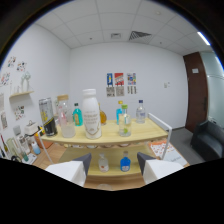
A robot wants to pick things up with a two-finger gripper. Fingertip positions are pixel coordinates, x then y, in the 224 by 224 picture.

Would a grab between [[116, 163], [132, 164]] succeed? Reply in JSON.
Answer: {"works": false, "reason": "misses"}

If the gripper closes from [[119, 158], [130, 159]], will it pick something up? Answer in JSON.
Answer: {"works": true}

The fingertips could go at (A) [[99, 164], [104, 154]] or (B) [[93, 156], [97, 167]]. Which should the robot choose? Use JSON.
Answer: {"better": "A", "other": "misses"}

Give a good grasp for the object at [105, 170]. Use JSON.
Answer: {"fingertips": [[94, 161], [111, 157]]}

